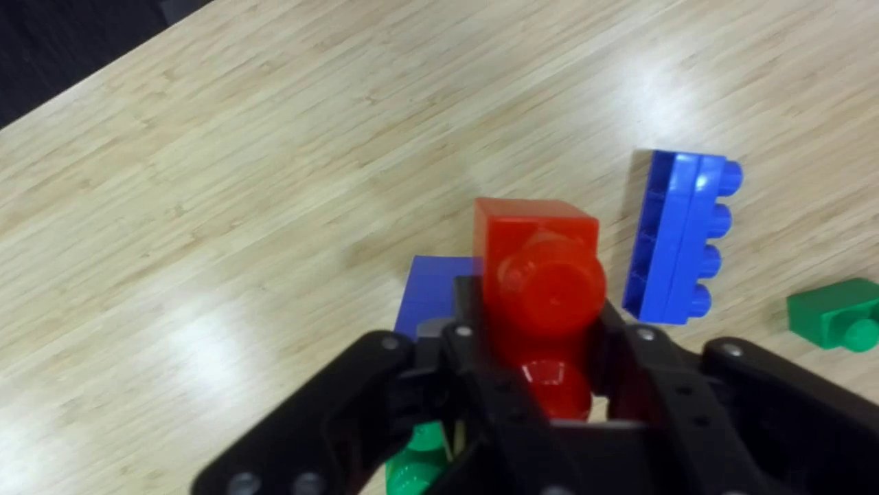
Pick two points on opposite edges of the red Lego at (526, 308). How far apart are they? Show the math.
True size ≈ 3.1 cm
Opposite edges: (484, 308), (601, 308)
Apparent size = 601 − 484 = 117 px
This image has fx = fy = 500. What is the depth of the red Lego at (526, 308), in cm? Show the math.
Distance = focal length × true size ÷ apparent size = 500 × 3.1 ÷ 117 = 13.2 cm
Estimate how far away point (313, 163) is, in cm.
35.9
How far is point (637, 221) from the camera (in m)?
0.39
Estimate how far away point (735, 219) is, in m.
0.40
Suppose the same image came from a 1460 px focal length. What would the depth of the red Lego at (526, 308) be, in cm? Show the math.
Distance = focal length × true size ÷ apparent size = 1460 × 3.1 ÷ 117 = 38.7 cm
